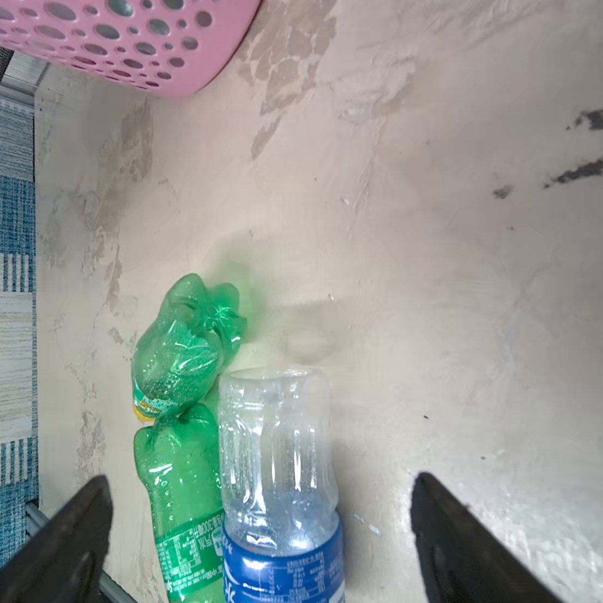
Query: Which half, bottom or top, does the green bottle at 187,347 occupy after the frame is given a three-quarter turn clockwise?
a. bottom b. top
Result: a
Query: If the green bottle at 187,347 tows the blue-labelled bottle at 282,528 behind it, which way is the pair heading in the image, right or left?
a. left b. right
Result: a
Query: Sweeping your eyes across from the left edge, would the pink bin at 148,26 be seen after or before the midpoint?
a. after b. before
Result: b
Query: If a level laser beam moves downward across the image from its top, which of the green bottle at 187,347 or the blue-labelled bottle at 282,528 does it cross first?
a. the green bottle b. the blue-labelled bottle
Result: a
